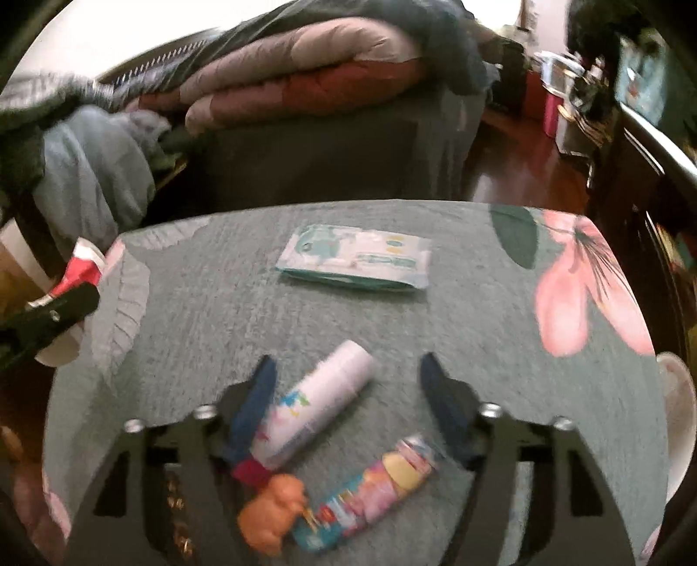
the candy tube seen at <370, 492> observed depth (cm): 8.9
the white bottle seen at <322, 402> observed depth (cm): 10.8
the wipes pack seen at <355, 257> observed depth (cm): 16.3
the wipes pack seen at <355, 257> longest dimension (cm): 9.6
